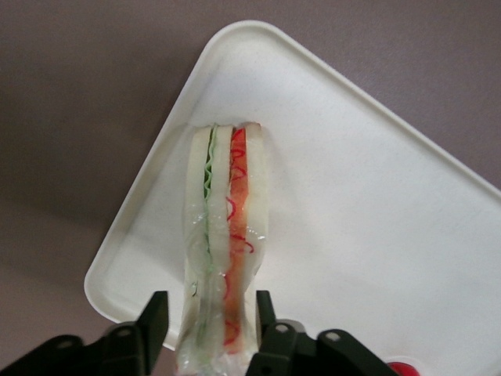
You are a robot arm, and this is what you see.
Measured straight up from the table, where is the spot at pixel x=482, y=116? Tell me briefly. It's 0.0 cm up.
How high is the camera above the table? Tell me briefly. The camera is at 21.7 cm.
